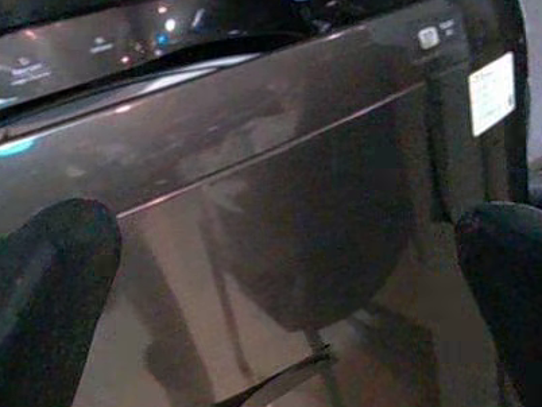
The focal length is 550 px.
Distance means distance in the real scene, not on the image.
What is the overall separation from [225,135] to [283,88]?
4.3 centimetres

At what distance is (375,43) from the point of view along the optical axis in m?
0.326

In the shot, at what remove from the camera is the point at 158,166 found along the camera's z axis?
25.0cm

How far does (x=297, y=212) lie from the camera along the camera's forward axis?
305 millimetres

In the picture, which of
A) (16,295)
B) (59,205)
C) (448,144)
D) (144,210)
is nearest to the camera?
(16,295)

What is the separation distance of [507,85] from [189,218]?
28.2 centimetres

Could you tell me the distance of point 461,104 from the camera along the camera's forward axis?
0.382 meters

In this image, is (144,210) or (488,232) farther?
(144,210)

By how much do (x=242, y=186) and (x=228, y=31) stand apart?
16.04 inches

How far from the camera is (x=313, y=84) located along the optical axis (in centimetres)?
29.7

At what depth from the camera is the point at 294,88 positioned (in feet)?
0.948

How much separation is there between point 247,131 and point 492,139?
0.227m

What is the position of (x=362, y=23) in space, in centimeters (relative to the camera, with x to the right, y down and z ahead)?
(5.4, -10.7, 32.2)

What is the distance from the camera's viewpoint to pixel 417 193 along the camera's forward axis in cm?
37.0

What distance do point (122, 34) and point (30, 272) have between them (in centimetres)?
60.4

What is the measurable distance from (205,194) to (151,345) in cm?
7.8

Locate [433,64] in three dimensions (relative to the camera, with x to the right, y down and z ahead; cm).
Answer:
(10.6, -9.1, 35.8)

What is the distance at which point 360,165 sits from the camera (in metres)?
0.329

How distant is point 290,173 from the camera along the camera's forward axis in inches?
11.65

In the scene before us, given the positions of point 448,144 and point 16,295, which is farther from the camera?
point 448,144

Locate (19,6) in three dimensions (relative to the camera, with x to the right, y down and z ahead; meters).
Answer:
(-0.268, -0.210, 0.560)

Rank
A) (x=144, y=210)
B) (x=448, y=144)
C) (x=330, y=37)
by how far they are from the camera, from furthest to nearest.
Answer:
(x=448, y=144) → (x=330, y=37) → (x=144, y=210)
